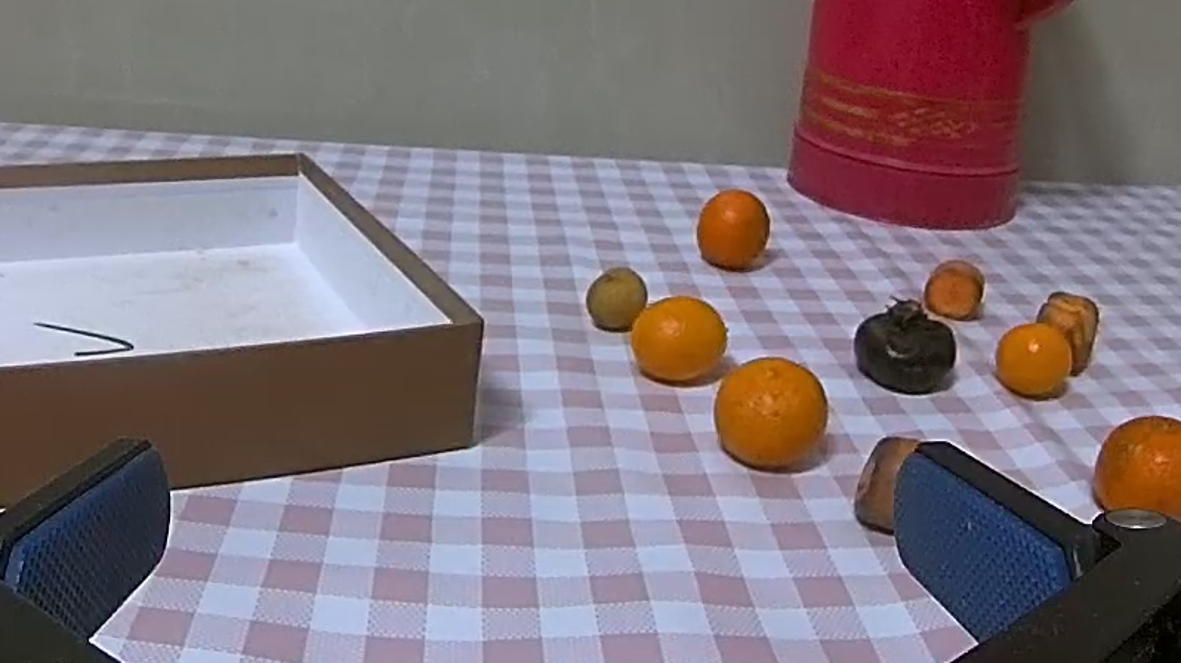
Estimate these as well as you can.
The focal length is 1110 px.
[request] Could a parallel gripper set to 9 cm close around the orange @ (770, 406)? True or false?
[reply] true
